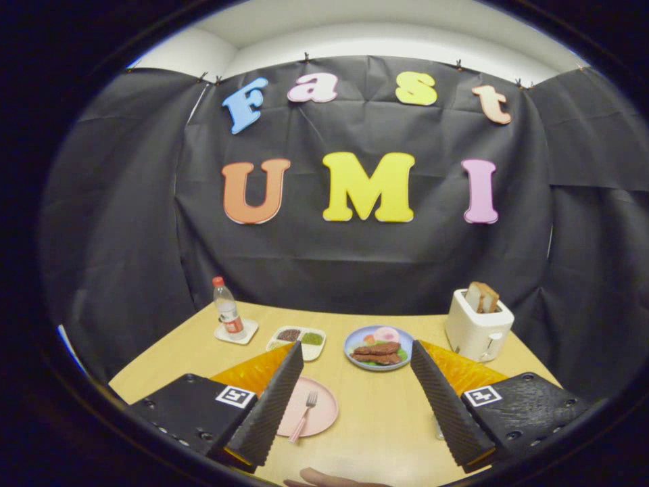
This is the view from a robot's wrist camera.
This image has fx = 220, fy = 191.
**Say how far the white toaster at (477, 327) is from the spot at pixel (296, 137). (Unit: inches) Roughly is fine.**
Roughly 38 in

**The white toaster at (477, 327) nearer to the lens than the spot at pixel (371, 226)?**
Yes

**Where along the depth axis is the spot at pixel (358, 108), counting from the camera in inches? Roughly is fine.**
Roughly 29 in

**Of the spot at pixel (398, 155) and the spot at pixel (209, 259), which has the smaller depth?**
The spot at pixel (398, 155)

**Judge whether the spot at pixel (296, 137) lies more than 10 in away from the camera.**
Yes

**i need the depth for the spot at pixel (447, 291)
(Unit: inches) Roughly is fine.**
Roughly 31 in

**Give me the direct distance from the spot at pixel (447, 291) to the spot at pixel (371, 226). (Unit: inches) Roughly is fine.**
Roughly 18 in

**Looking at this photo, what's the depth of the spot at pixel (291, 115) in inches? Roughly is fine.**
Roughly 31 in

